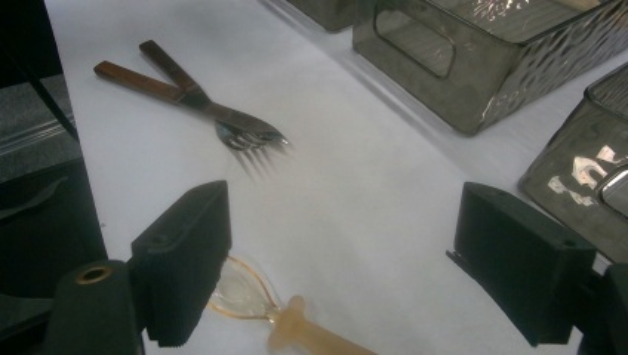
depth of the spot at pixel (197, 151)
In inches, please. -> It's 9 in away.
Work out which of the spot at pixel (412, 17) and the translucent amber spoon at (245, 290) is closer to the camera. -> Pretty sure it's the translucent amber spoon at (245, 290).
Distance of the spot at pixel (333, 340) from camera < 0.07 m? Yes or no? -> no
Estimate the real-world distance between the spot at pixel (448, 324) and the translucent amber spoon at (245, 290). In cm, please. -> Best guess: 11 cm.
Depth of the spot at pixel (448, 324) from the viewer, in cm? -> 17 cm from the camera.
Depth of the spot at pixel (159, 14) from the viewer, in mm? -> Close to 364 mm.
